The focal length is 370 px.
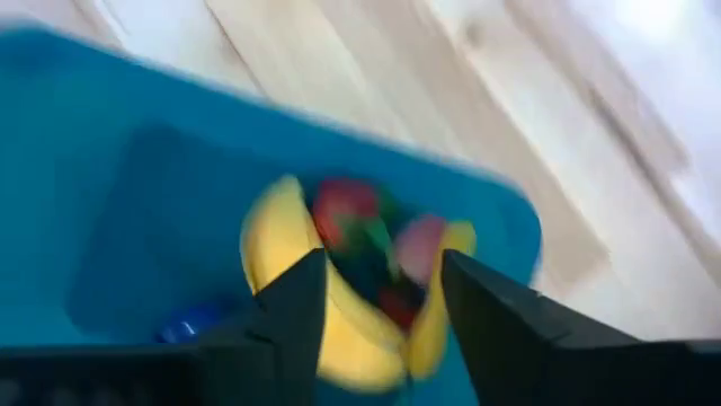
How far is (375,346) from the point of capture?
124mm

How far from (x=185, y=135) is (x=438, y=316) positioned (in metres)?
0.143

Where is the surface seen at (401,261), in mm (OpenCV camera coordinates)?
(16, 22, 135)

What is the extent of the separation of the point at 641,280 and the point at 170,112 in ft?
0.780

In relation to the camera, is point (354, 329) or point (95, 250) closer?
point (354, 329)

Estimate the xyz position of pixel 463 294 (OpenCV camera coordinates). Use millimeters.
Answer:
(26, 23, 91)

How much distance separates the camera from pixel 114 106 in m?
0.181

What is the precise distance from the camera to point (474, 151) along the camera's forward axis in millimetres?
175

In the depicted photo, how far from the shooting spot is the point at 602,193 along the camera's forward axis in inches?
6.75

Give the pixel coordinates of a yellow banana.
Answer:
(282, 265)

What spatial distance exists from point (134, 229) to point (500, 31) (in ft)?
0.664

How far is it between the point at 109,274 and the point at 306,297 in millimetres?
149

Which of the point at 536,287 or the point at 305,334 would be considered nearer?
the point at 305,334

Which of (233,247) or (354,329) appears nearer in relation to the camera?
(354,329)

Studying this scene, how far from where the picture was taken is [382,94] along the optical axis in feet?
0.584

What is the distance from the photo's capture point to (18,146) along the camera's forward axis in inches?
7.12

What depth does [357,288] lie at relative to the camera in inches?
5.44

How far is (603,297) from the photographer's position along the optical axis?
16.8cm
